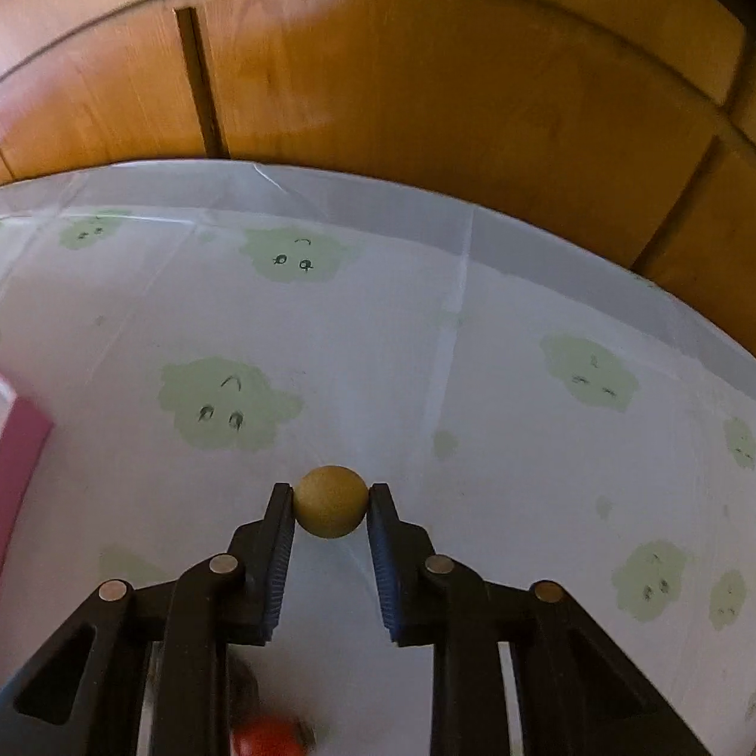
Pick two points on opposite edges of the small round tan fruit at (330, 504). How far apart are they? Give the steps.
Real span ≈ 2.4 cm
Opposite edges: (329, 538), (332, 465)
Apparent span = √((332 - 329)² + (538 - 465)²) = 73 px
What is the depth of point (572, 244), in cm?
20.7
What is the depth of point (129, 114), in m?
0.228
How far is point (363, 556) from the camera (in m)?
0.131
